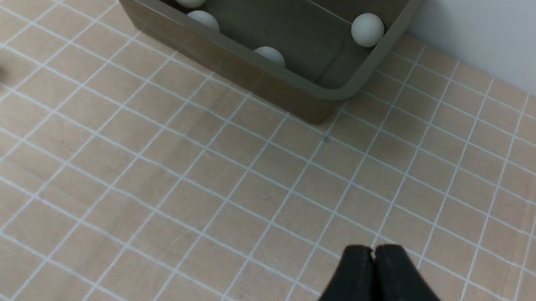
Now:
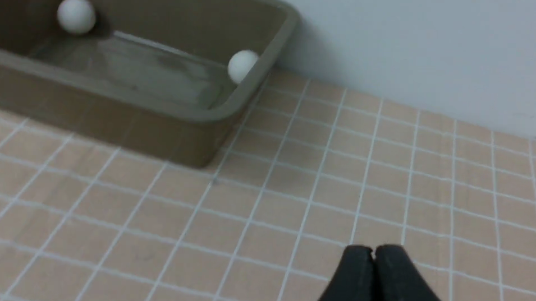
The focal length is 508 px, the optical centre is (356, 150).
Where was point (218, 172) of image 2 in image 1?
[329, 130]
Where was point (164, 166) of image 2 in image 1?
[285, 117]
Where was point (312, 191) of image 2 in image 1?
[409, 164]
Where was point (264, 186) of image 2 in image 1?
[367, 152]
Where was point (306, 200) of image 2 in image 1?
[402, 172]
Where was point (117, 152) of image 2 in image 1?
[248, 96]
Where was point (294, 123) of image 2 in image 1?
[405, 91]
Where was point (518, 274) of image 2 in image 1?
out of view
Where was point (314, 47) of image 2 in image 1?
[439, 16]
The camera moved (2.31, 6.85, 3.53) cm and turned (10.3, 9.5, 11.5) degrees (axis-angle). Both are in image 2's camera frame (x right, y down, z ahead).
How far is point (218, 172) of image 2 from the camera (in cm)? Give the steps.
Same point in image 1: (329, 130)
Lens distortion: small
Without the rotation = (329, 130) rotated by (-10.3, -9.5, -11.5) degrees = (248, 237)
Shift in y = 237 − 172 = 65 px
Pixels from centre = 237 − 150 = 87 px
Depth = (focal length × move down − pixels from centre × move ahead) ÷ shift = (508 × 6.85 − 87 × 3.53) ÷ 65 = (3479.8 − 307.11) ÷ 65 = 3172.69 ÷ 65 = 48.8 cm
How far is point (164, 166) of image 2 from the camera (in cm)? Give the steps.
Same point in image 1: (285, 117)
Lens distortion: small
Without the rotation = (285, 117) rotated by (-10.3, -9.5, -11.5) degrees = (200, 233)
Shift in y = 233 − 166 = 67 px
Pixels from centre = 233 − 150 = 83 px
Depth = (focal length × move down − pixels from centre × move ahead) ÷ shift = (508 × 6.85 − 83 × 3.53) ÷ 67 = (3479.8 − 292.99) ÷ 67 = 3186.81 ÷ 67 = 47.6 cm
